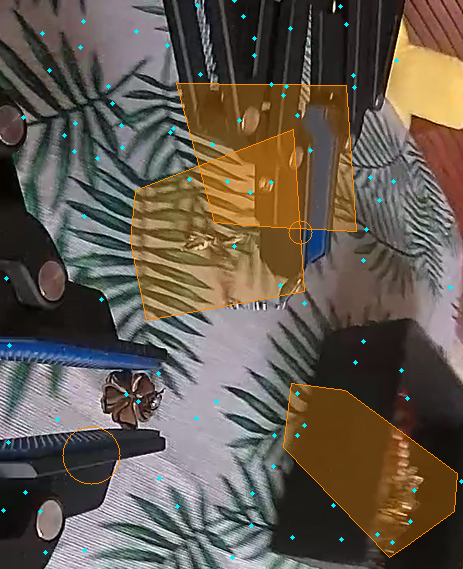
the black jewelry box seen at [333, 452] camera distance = 22.6 centimeters
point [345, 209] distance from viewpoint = 32.9 centimeters
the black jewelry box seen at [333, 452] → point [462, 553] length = 12.7 centimeters
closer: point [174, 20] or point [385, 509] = point [174, 20]
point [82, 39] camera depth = 20.8 centimeters
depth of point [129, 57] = 22.5 centimeters
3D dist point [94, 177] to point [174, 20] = 10.4 centimeters
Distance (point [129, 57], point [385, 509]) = 27.3 centimeters
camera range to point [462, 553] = 25.4 centimeters
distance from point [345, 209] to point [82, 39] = 19.7 centimeters
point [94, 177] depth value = 19.9 centimeters
